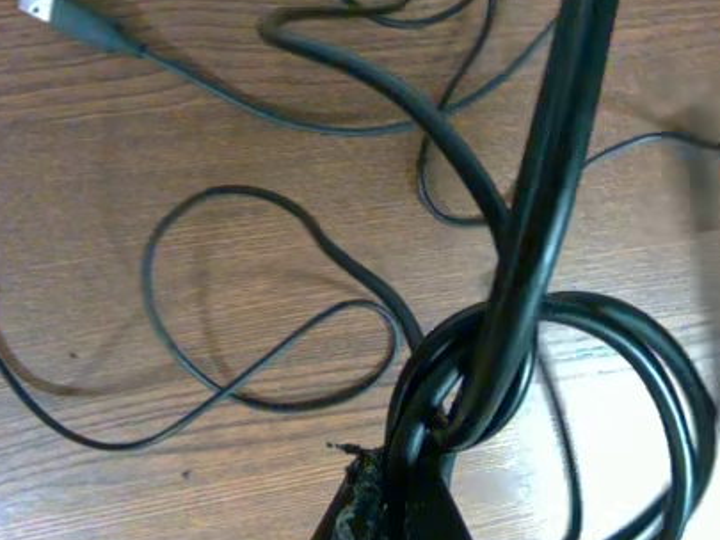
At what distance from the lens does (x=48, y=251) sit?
10.48 inches

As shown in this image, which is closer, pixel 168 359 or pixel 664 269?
pixel 168 359

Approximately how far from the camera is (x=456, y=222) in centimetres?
28.5

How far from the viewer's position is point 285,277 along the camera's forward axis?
0.916 feet

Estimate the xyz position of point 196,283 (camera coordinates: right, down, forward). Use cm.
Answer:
(-7.5, 0.6, 27.5)

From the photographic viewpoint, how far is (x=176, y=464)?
0.934ft

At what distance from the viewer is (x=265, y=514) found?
0.29 meters

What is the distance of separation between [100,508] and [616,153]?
31.1 centimetres

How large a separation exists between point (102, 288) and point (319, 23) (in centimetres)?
15.5

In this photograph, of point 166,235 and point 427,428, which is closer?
point 427,428

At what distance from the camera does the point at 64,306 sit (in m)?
0.27

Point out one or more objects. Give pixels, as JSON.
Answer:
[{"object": "cables", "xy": [550, 192]}]

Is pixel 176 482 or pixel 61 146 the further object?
pixel 176 482

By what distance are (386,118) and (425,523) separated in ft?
0.76

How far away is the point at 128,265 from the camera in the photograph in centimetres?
27.1

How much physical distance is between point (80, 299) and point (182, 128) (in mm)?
90

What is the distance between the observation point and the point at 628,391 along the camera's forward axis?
30.7 centimetres

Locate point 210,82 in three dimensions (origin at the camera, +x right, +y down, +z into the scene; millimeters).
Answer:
(-66, -83, 264)
